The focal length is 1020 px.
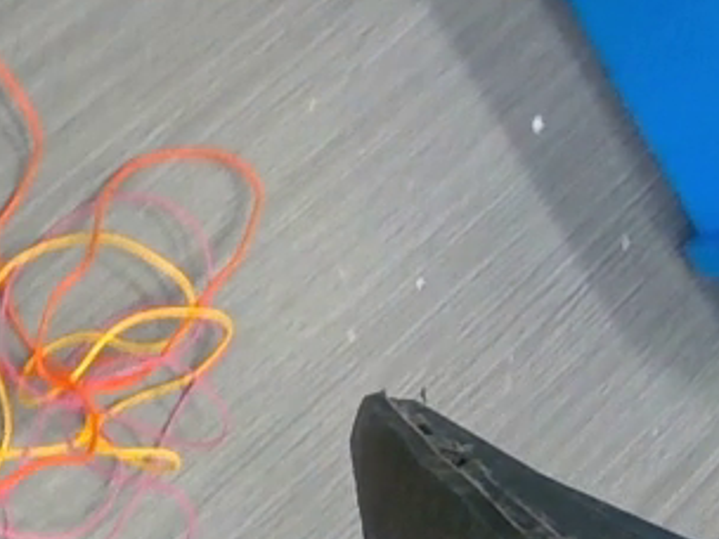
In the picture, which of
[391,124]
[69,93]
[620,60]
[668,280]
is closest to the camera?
[69,93]

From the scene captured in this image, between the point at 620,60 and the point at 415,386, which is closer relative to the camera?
the point at 415,386

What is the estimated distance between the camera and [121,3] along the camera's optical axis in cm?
34.4

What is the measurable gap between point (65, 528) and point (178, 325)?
8.0cm

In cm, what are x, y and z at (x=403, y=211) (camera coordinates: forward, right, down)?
(39.6, 1.4, -2.2)

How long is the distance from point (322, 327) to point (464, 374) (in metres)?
0.063

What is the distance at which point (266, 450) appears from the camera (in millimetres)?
369

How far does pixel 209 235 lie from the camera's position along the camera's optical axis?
359mm

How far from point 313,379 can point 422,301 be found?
0.174 feet

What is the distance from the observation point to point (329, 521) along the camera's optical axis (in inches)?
15.01

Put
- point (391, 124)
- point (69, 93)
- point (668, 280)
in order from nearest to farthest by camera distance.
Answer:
point (69, 93) → point (391, 124) → point (668, 280)

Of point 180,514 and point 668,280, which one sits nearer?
point 180,514

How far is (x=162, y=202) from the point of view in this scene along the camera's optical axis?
0.351 m

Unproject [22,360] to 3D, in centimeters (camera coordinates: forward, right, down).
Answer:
(32.7, -11.2, 3.0)

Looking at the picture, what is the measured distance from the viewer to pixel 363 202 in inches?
15.28

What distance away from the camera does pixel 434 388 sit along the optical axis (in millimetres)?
402

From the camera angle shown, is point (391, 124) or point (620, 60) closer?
point (391, 124)

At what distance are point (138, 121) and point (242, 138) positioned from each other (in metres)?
0.039

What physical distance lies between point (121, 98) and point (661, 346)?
24.5cm

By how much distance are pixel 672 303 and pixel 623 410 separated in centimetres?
4.9

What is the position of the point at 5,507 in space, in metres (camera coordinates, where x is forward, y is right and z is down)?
(0.324, -0.117, 0.080)

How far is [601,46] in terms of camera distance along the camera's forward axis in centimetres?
42.9

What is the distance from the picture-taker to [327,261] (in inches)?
15.00
